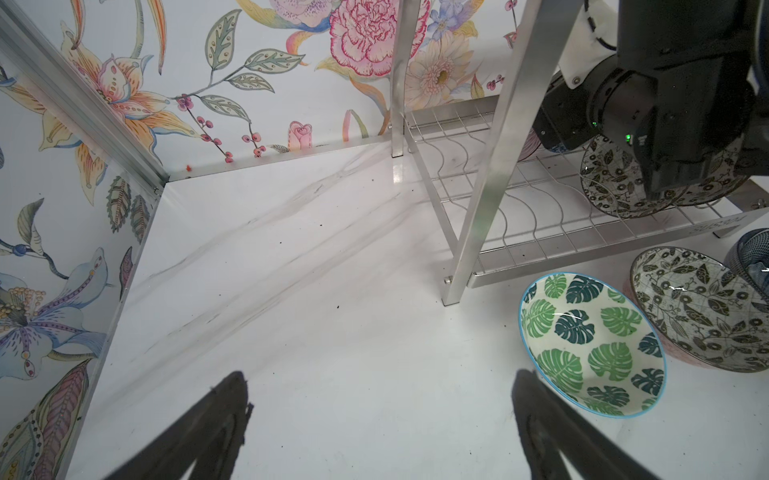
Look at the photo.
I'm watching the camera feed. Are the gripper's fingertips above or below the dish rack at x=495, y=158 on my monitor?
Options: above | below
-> below
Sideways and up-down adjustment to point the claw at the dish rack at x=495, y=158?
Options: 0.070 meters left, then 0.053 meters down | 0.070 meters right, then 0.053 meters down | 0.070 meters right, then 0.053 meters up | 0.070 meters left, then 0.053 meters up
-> 0.070 meters right, then 0.053 meters up
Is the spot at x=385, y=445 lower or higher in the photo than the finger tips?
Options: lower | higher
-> lower
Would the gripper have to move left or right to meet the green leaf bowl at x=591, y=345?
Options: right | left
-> right
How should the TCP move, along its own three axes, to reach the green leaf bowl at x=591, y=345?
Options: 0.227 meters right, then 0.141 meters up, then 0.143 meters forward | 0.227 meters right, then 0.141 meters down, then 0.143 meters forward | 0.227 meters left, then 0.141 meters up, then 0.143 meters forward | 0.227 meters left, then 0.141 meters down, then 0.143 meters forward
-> 0.227 meters right, then 0.141 meters down, then 0.143 meters forward
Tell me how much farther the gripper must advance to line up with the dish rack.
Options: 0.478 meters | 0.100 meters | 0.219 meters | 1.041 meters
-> 0.100 meters
